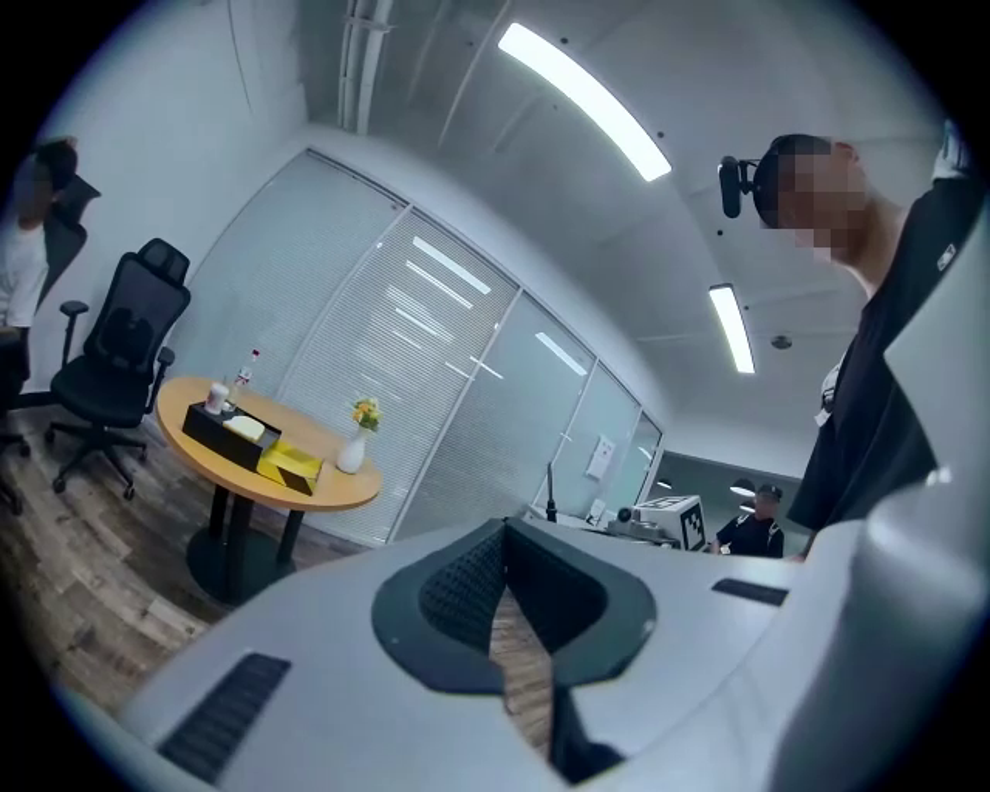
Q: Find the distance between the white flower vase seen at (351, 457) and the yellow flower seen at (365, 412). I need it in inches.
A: 7.8in
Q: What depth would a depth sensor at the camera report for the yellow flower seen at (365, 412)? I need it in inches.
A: 32.7in
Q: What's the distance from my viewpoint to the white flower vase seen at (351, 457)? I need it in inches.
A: 32.9in
